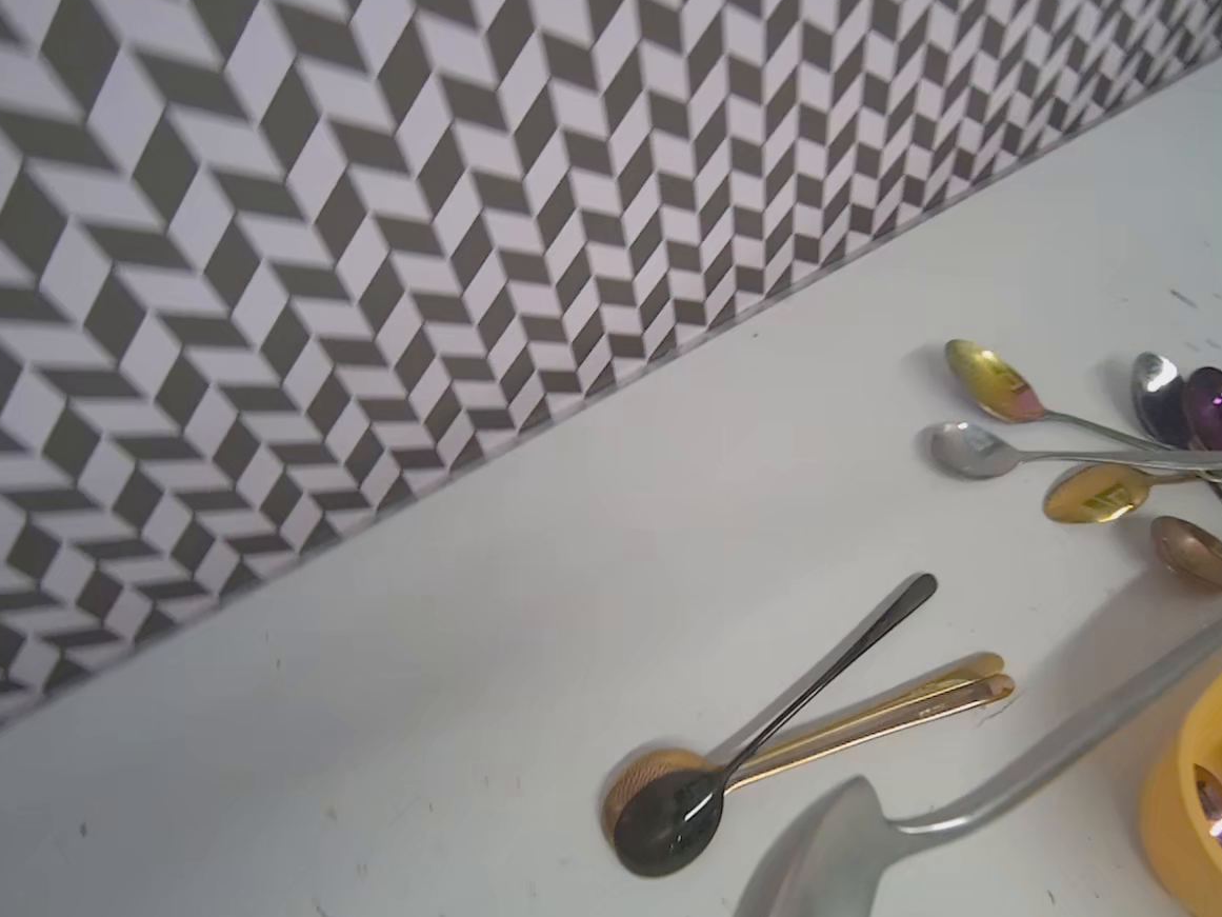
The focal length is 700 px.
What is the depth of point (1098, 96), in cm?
54.9
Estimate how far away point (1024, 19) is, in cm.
46.0
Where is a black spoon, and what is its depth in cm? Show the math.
Pixel: (668, 819)
Edges: (625, 866), (917, 574)
Apparent size = √((917 − 625)² + (866 − 574)²) = 413 px
Actual size ≈ 20.8 cm
Distance = focal length × actual size / apparent size = 700 × 20.8 / 413 = 35.3 cm
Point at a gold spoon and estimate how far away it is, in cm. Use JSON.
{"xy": [1195, 552], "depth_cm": 36.5}
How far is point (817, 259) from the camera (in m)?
0.505
